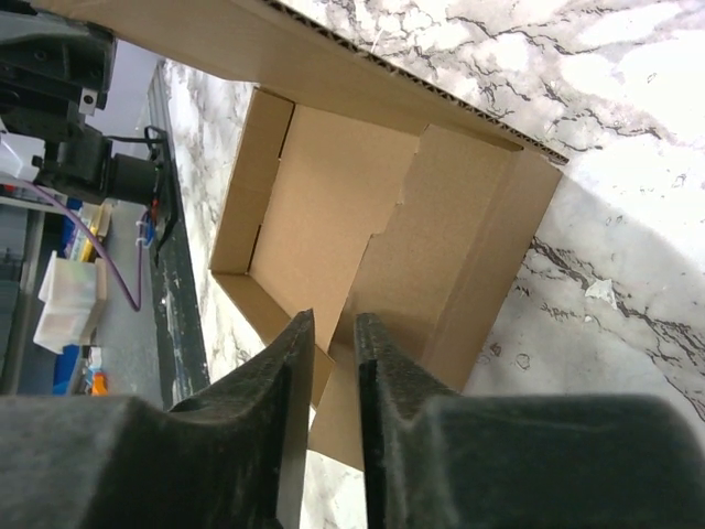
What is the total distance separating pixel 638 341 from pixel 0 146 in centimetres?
59.8

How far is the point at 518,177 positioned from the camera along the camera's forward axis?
13.6cm

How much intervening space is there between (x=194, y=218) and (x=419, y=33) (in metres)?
0.344

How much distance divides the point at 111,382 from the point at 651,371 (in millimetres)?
800

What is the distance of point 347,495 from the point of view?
22.6 cm

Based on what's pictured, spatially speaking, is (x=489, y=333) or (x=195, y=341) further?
(x=195, y=341)

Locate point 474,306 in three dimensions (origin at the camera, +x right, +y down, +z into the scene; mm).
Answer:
(42, 14, 153)

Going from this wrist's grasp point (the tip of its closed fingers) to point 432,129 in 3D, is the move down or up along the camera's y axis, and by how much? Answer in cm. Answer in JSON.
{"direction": "up", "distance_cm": 6.3}

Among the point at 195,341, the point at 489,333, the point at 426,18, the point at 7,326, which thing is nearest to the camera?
the point at 489,333

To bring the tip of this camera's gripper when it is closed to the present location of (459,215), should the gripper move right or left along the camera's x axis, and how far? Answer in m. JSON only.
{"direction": "right", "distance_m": 0.040}

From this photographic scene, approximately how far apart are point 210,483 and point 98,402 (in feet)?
0.059

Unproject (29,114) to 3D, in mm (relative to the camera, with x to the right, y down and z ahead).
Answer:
(-286, -134, 377)

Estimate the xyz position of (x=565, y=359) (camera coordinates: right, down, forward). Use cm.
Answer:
(7.2, 3.2, 14.7)

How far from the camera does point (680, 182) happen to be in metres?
0.127

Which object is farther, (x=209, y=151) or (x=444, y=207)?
(x=209, y=151)

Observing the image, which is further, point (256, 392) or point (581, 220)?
point (581, 220)

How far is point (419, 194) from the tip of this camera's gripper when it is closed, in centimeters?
5.1

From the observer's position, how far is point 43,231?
7.119 feet

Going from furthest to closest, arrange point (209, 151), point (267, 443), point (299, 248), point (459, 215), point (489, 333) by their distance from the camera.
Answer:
point (209, 151) → point (299, 248) → point (489, 333) → point (459, 215) → point (267, 443)

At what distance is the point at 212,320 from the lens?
0.406 meters

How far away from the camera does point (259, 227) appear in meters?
0.326

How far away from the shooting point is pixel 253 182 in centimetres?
30.9

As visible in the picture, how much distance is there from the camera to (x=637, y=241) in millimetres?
134

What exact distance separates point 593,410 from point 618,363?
0.120 meters

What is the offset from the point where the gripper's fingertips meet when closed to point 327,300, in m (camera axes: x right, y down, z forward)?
(-0.009, 0.002, 0.107)

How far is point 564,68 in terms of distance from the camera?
0.160 meters

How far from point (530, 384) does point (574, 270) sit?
0.142 feet
